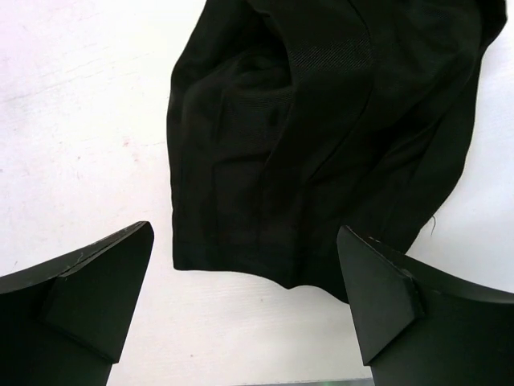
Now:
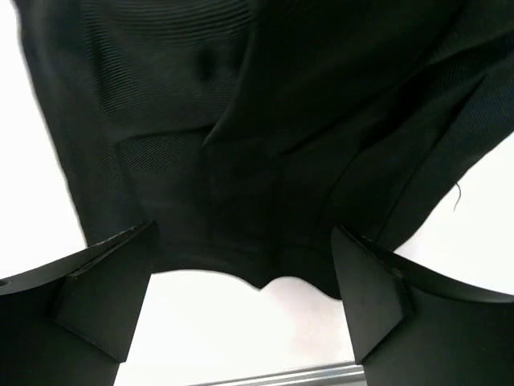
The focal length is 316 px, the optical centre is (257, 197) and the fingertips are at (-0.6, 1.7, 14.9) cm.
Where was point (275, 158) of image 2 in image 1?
[305, 183]
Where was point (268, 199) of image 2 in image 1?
[299, 216]
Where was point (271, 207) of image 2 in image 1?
[300, 222]
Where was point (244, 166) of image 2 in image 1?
[285, 189]
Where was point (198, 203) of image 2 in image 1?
[253, 214]
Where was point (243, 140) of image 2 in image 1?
[286, 170]
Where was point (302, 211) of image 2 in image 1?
[322, 228]
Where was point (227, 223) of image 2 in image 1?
[270, 232]
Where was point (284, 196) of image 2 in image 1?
[310, 214]
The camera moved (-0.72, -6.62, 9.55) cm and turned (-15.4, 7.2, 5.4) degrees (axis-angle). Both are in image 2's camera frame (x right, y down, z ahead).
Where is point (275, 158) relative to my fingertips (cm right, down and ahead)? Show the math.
Same point in image 1: (305, 183)
Lens distortion: small
Corrected for the turn = (305, 183) rotated by (15.4, -7.2, -5.4) degrees = (260, 93)
Shift in y = 93 - 158 = -65 px
Pixels from centre = 93 - 197 = -104 px
Depth = (focal length · move down - pixels from centre · move ahead) / shift = (316 · (-6.62) - (-104) · 9.55) / (-65) = (-2091.92 - (-993.2)) / (-65) = -1098.72 / (-65) = 16.9 cm
Right of the camera = (x - centre x) · depth / focal length = (275 - 257) · 16.9 / 316 = 1.0 cm
Down from the camera = (y - centre y) · depth / focal length = (158 - 197) · 16.9 / 316 = -2.1 cm
From the fingertips = (right, down, depth) - fingertips = (1.0, -2.1, 16.9) - (-0.6, 1.7, 14.9) = (1.6, -3.8, 2.0) cm
Would closing now pinch that exact spot? no
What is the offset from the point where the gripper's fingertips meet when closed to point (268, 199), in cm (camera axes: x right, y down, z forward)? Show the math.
Same point in image 1: (299, 216)
Lens distortion: small
Corrected for the turn = (299, 216) rotated by (15.4, -7.2, -5.4) degrees = (257, 128)
Shift in y = 128 - 199 = -71 px
Pixels from centre = 128 - 197 = -69 px
Depth = (focal length · move down - pixels from centre · move ahead) / shift = (316 · (-6.62) - (-69) · 9.55) / (-71) = (-2091.92 - (-658.95)) / (-71) = -1432.97 / (-71) = 20.2 cm
Right of the camera = (x - centre x) · depth / focal length = (268 - 257) · 20.2 / 316 = 0.7 cm
Down from the camera = (y - centre y) · depth / focal length = (199 - 197) · 20.2 / 316 = 0.1 cm
From the fingertips = (right, down, depth) - fingertips = (0.7, 0.1, 20.2) - (-0.6, 1.7, 14.9) = (1.3, -1.6, 5.3) cm
Would closing now pinch that exact spot? no
